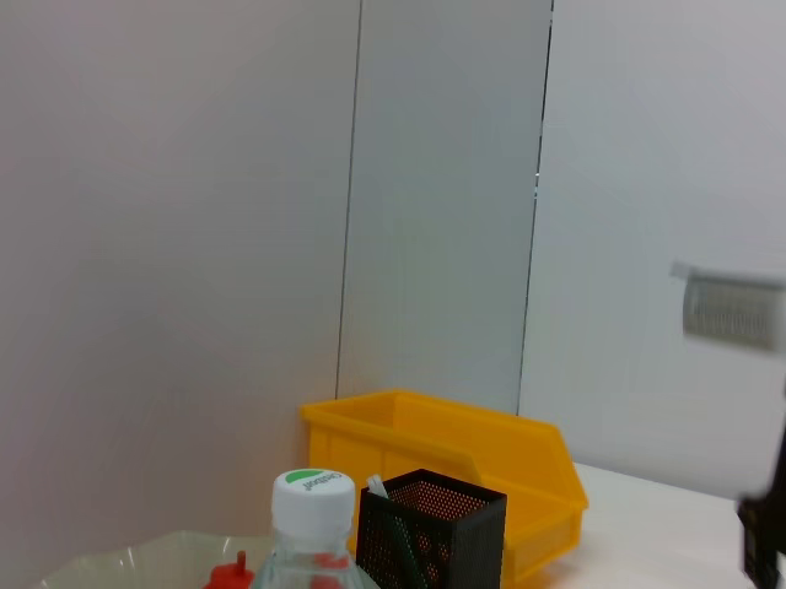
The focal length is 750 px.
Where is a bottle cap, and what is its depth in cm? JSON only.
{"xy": [312, 500], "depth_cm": 27.9}
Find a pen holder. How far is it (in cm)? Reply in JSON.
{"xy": [432, 536], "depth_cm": 45.2}
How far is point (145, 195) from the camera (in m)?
0.52
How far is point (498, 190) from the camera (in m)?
0.94
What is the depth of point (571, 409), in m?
1.01
